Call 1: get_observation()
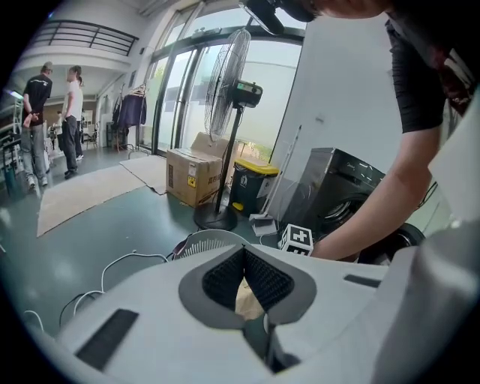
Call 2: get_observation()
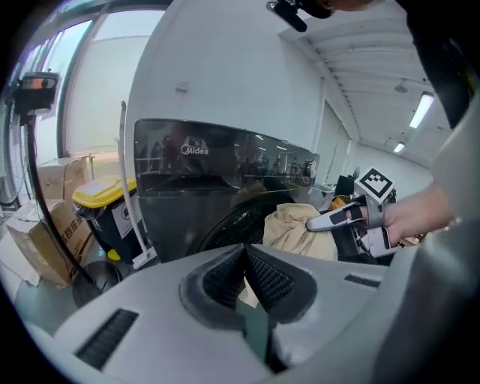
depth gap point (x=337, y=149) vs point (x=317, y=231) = 2.44 m
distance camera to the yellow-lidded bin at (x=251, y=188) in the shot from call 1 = 1.05 m
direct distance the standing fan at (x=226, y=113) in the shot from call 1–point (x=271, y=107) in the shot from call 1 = 0.97 m
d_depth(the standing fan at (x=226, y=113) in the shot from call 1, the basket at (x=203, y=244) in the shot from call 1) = 0.17 m
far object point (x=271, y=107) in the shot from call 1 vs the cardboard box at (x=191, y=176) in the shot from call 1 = Point (x=271, y=107) in the shot from call 1
